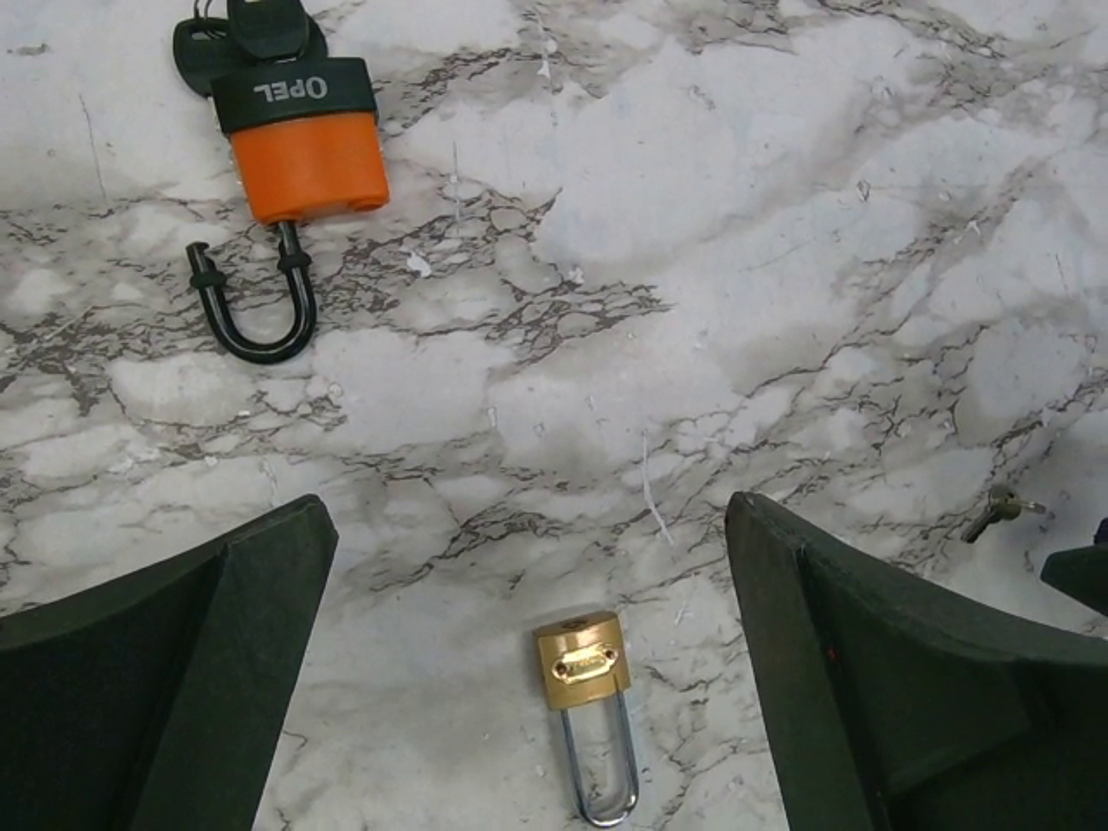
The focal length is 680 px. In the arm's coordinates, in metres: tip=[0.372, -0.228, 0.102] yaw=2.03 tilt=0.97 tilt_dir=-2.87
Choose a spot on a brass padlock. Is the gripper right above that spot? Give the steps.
Brass padlock: at (586, 667)
Going straight down, the gripper lands at: (470, 496)
Offset right in the image: about 0.038 m
Offset up in the image: about -0.058 m
Image right, in the arm's axes = (cos(yaw), sin(yaw)) = (cos(2.03), sin(2.03)) = (-0.443, 0.896)
Image up, in the arm's axes = (-sin(yaw), cos(yaw)) = (-0.896, -0.443)
Move = offset right * image right + offset up * image up = 0.038 * (-0.443, 0.896) + (-0.058) * (-0.896, -0.443) = (0.035, 0.060) m
Goal = tip + move = (0.372, -0.228) + (0.035, 0.060) = (0.407, -0.168) m
Distance to move = sqrt(0.035^2 + 0.060^2) = 0.069 m
Lined up (within 0.02 m)? 0.069 >= 0.02, so no
